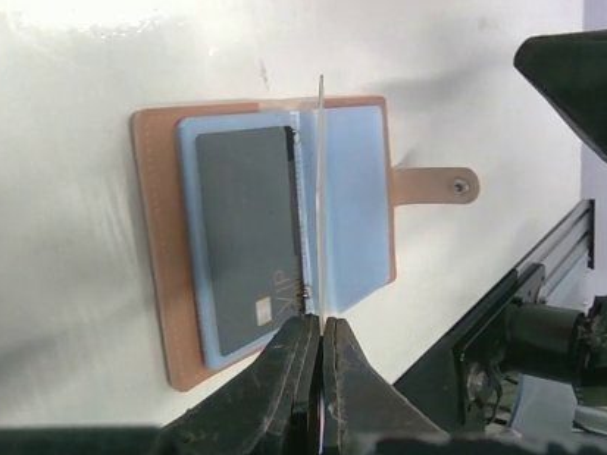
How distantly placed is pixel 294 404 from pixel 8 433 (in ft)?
0.18

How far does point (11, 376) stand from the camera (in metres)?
0.17

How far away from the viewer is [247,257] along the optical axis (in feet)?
0.77

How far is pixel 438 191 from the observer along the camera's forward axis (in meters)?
0.32

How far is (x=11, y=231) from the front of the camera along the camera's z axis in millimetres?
169

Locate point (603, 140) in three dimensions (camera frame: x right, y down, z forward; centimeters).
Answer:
(13.6, -4.0, 25.3)

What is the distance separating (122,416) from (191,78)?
123mm

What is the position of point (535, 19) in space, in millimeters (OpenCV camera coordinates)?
(202, -181, 496)

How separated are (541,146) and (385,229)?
0.980 ft

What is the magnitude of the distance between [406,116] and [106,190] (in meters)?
0.20

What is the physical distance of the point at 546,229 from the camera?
57.5 centimetres

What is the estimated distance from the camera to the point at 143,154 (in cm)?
19.8

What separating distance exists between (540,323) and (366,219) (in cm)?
24.1

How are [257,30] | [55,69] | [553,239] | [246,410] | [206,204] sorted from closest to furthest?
[246,410]
[55,69]
[206,204]
[257,30]
[553,239]

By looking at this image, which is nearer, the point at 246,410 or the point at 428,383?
the point at 246,410

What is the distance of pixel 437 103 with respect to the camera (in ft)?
1.20

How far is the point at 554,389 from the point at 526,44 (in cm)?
51.4

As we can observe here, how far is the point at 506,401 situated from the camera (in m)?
0.50

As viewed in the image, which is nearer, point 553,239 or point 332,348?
point 332,348

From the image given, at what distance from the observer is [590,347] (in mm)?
417

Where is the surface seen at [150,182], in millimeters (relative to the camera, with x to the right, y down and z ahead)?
(-52, -15, 201)

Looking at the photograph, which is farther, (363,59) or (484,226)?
(484,226)

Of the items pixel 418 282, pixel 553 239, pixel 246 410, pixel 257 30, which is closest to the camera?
pixel 246 410
